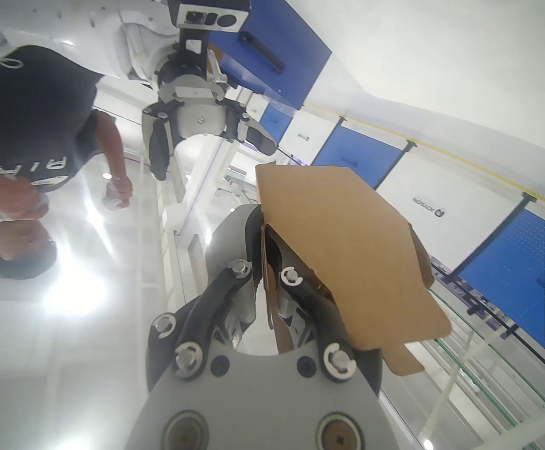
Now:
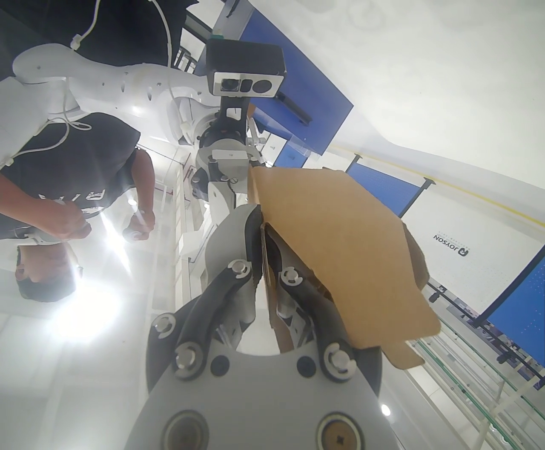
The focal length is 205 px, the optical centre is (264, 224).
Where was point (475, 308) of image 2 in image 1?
[449, 266]
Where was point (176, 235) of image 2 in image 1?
[159, 208]
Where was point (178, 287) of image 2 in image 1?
[166, 260]
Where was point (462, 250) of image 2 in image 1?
[438, 211]
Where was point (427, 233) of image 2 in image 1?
[407, 197]
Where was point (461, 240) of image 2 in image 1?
[438, 202]
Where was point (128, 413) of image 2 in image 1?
[129, 380]
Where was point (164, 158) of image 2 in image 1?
[134, 125]
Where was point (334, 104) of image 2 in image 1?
[309, 49]
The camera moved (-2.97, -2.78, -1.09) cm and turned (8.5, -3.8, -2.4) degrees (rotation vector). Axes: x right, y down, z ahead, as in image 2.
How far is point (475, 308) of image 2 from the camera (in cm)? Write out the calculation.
Same point in image 1: (449, 266)
Lens distortion: too large to triangulate
Depth ≈ 208.0 cm
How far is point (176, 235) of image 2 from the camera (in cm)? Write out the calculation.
Same point in image 1: (159, 208)
Lens distortion: small
Without the rotation = (159, 208) rotated by (-8.5, 3.8, 2.4) degrees = (176, 235)
Shift in x = 176 - 176 = 0 px, too small to triangulate
Depth ≈ 729.9 cm
